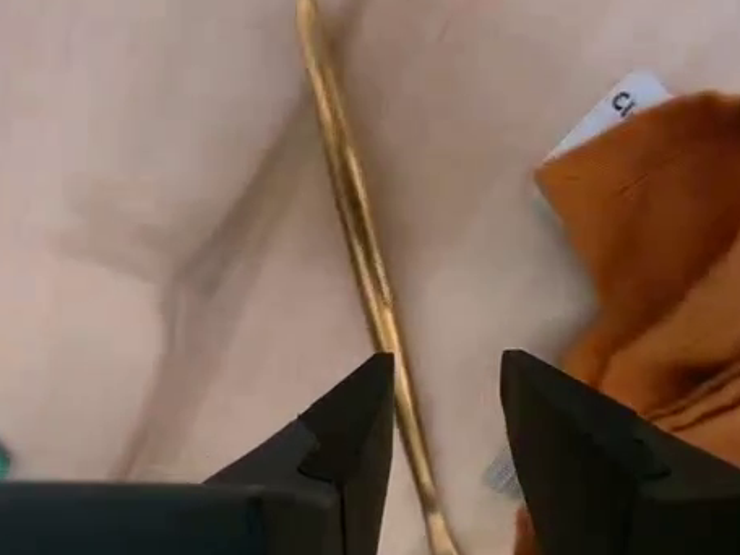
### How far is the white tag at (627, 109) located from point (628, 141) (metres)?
roughly 0.008 m

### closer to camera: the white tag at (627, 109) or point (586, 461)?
Point (586, 461) is nearer the lens.

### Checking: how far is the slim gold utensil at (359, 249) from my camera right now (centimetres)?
Somewhere near 12.2 cm.

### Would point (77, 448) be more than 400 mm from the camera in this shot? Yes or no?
No

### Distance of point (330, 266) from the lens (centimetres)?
I'd estimate 12.6 cm.

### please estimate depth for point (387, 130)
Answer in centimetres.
About 11.3 cm.

